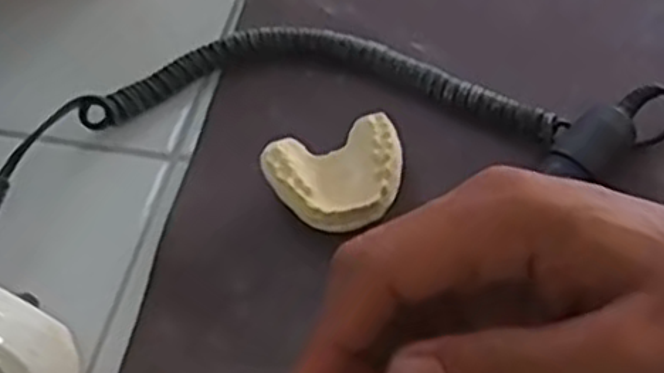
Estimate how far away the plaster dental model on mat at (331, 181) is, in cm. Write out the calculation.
Opposite edges: (265, 180), (401, 143)
Actual size ≈ 6.3 cm
Size in pixels = √((401 - 265)² + (180 - 143)²) = 141 px
Focal length ≈ 880 px
Distance = focal length × actual size / size in pixels = 880 × 6.3 / 141 = 39.3 cm
